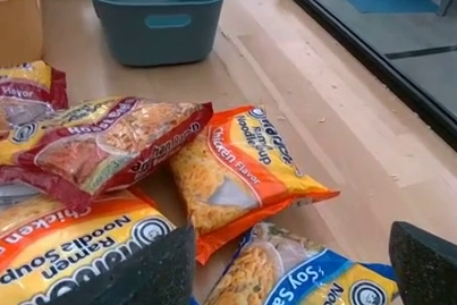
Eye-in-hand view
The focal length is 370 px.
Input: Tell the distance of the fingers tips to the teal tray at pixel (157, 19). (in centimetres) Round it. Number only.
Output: 35
